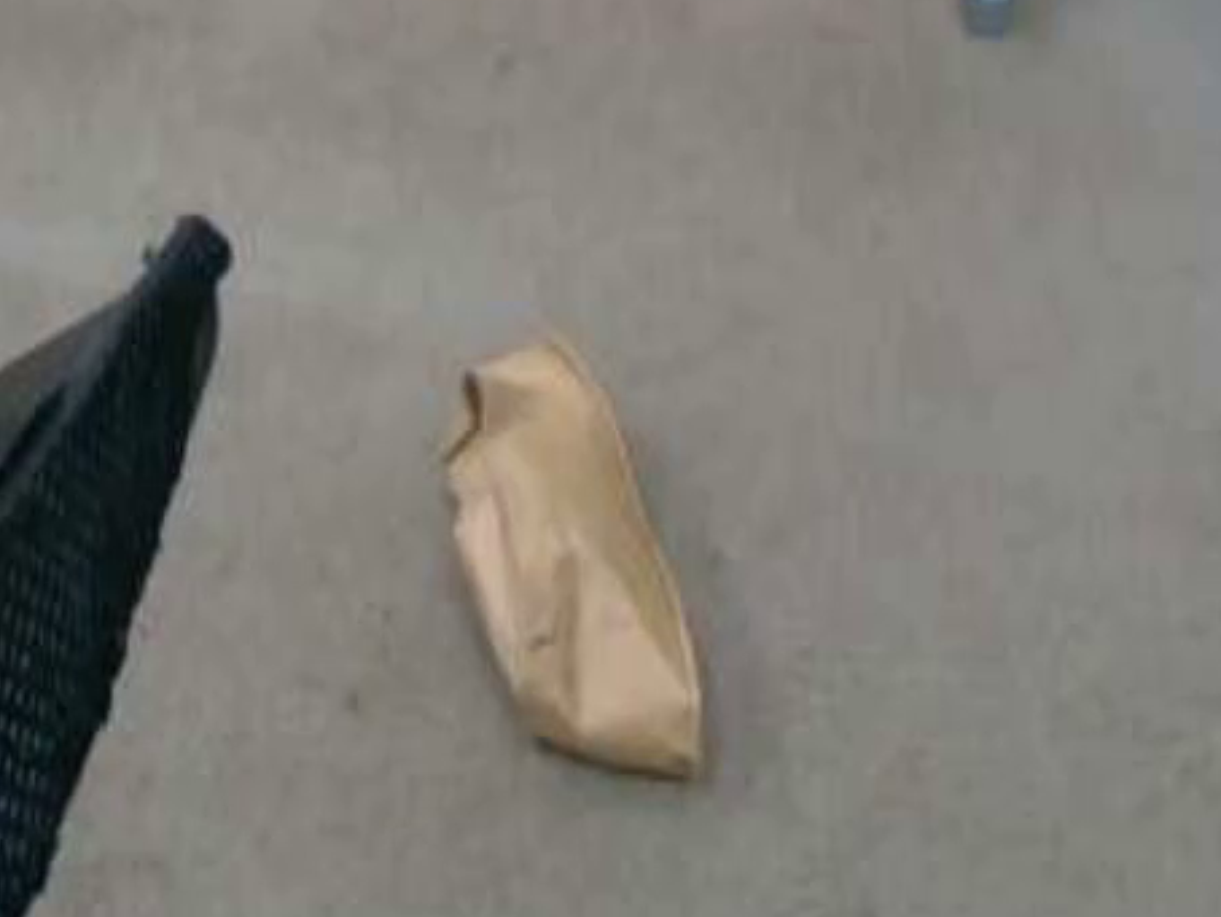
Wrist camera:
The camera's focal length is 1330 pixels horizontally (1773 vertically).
Q1. Please work out how wide the crumpled brown paper bag at 574,587 is. Give it in millimetres.
A1. ~84 mm

Q2. Give me the range from the camera to the crumpled brown paper bag at 574,587. Give it in millimetres.
A2. ~559 mm

